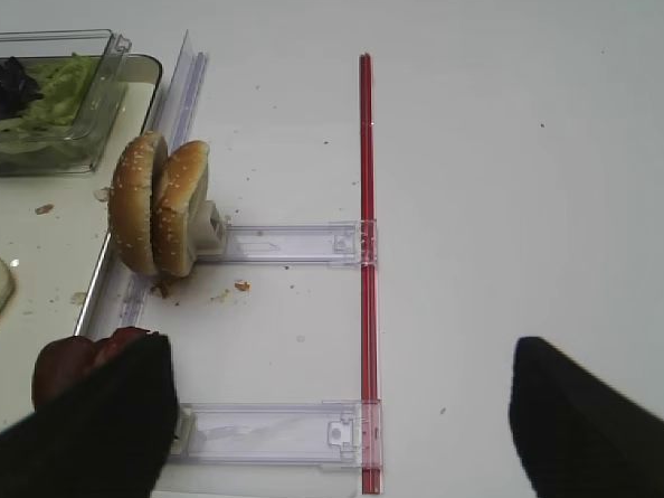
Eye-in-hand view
At what distance from the camera does the spot at 464,187 appear? Roughly is fine. Reply in plain English.
=> Measured from the camera, the spot at 464,187 is 44 cm away.
What's the range from the camera to the spot at 408,337? Roughly is fine. Reply in plain English.
=> Relative to the camera, the spot at 408,337 sits at a depth of 36 cm.
Camera-to-spot at 141,260 range? Roughly is fine. Reply in plain English.
=> In this image, the depth of the spot at 141,260 is roughly 34 cm.
How far is the spot at 464,187 located from the spot at 216,326? Roughly is fine. Reply in plain English.
=> Taking depth into account, the spot at 464,187 and the spot at 216,326 are 22 cm apart.
How far apart are the spot at 408,337 and the spot at 348,128 in real space, point to point? Roughly is fine. Reply in plain English.
=> The distance from the spot at 408,337 to the spot at 348,128 is 20 cm.
